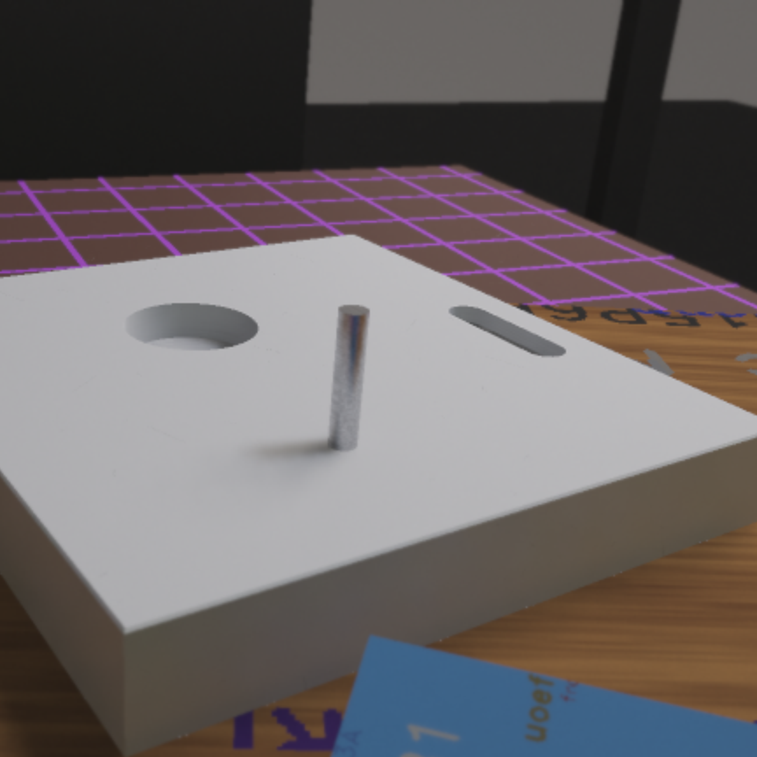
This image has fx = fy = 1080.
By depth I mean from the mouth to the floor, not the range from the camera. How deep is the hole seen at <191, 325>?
0.9cm
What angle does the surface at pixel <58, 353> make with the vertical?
90 deg
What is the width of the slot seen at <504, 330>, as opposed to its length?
1.1cm
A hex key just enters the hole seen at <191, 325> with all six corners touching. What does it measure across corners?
3.3cm
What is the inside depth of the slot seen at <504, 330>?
0.4cm
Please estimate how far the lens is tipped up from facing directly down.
67 deg
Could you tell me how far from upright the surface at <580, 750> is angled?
73 deg
